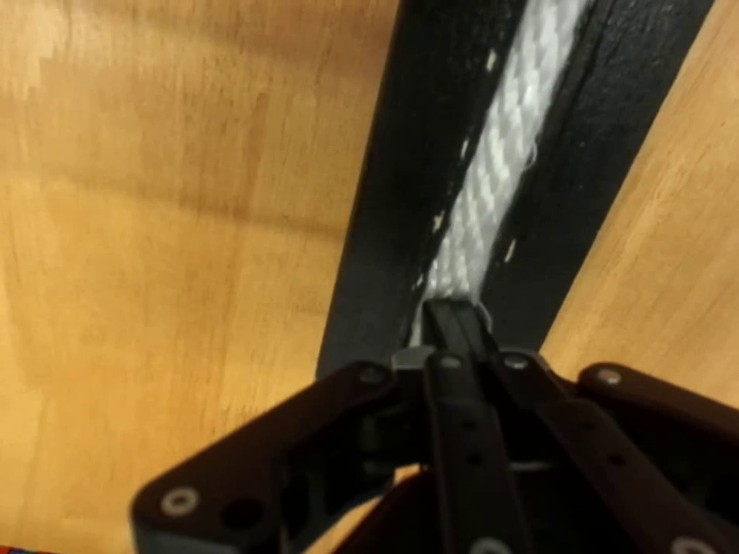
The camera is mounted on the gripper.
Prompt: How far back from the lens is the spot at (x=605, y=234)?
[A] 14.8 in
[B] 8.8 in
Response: B

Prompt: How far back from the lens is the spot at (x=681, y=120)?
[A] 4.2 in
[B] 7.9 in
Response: B

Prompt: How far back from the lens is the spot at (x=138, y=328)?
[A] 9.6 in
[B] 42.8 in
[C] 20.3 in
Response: A

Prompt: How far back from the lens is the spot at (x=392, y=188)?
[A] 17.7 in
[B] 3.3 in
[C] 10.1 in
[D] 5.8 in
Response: D

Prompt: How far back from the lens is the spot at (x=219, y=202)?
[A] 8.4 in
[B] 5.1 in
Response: A

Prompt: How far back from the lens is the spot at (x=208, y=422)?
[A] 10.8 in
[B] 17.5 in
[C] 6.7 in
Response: A

